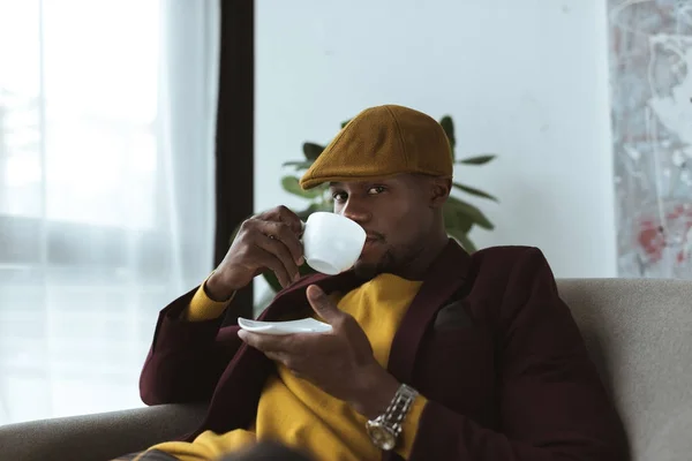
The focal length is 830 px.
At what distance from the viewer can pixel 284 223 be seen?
4.42 feet

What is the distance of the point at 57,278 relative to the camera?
2230 mm

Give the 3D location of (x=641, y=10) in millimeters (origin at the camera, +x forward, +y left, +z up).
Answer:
(2514, -891, 662)

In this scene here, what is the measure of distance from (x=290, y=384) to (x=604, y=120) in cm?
169

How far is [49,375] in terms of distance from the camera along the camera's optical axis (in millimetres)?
2168

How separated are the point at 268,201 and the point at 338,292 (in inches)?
68.8

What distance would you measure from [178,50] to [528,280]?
5.91ft

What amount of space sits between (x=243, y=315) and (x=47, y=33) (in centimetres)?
122

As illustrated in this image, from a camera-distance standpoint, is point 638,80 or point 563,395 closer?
point 563,395

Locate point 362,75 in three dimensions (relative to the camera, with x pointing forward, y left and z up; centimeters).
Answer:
(303, -6, 56)

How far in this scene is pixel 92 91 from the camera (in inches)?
92.2

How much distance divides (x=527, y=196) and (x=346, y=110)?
0.75 metres

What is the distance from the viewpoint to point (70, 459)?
1257 millimetres

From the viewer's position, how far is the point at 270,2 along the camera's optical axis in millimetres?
3217

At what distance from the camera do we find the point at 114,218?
2.43m

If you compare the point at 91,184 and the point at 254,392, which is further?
the point at 91,184

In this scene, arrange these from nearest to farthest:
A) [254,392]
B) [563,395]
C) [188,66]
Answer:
[563,395] < [254,392] < [188,66]

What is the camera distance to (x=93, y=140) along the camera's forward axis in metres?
2.34

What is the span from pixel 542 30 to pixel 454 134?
1.43ft

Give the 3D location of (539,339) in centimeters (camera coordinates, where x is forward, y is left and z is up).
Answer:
(117, -27, -15)

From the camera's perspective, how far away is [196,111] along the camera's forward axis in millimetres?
2781

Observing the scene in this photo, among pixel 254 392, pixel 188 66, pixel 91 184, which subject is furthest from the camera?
pixel 188 66

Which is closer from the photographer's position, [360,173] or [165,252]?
[360,173]
